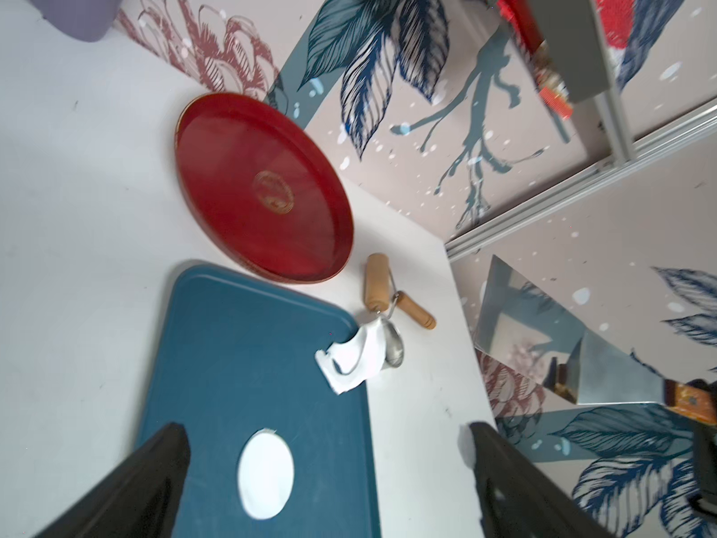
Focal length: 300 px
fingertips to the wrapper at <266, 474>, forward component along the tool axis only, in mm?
Something like 109 mm.
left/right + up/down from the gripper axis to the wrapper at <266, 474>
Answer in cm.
It's 6.0 cm left and 20.9 cm down.
